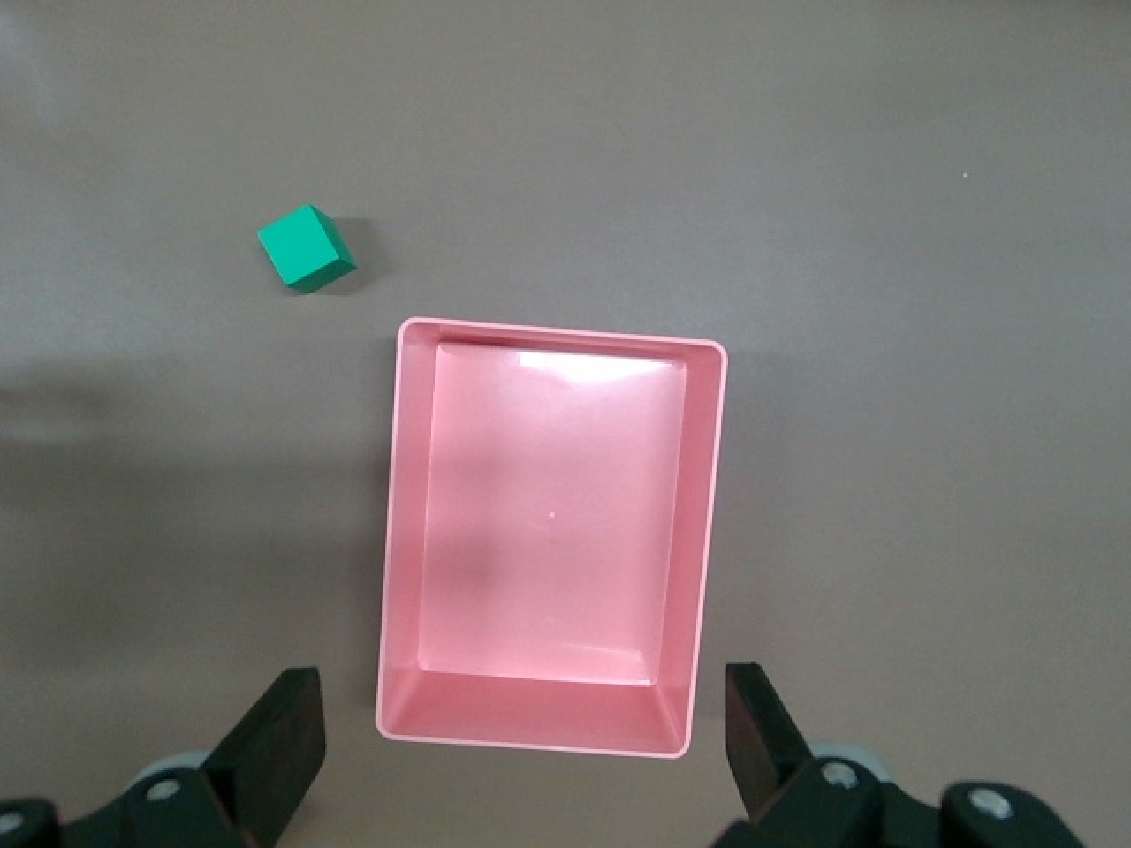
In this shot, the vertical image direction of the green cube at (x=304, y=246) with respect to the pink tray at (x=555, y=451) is up.
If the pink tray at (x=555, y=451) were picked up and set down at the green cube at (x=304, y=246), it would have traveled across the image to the left.
